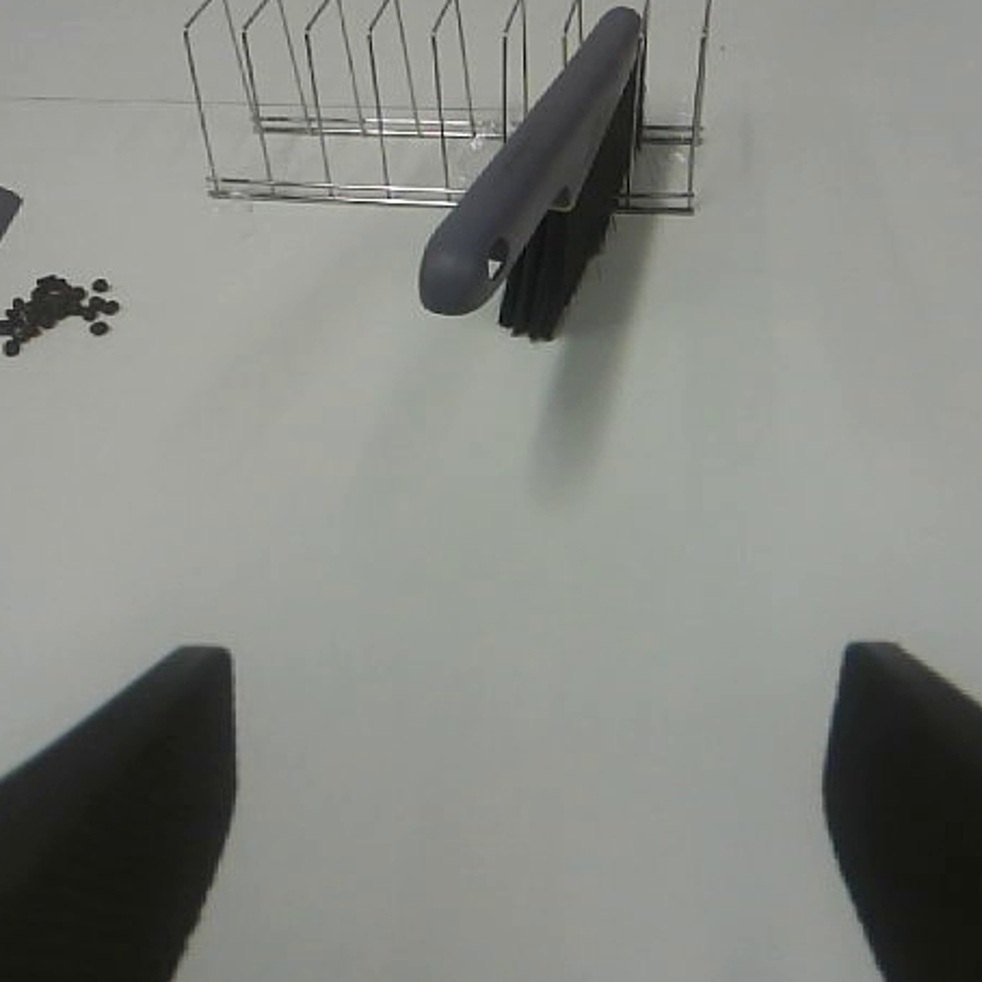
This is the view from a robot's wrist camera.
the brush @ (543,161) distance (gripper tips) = 37.9 centimeters
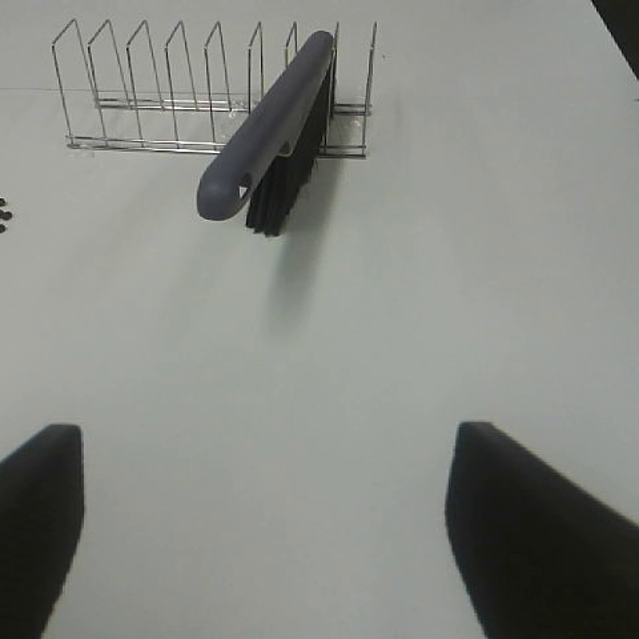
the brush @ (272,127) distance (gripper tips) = 37.6 centimeters
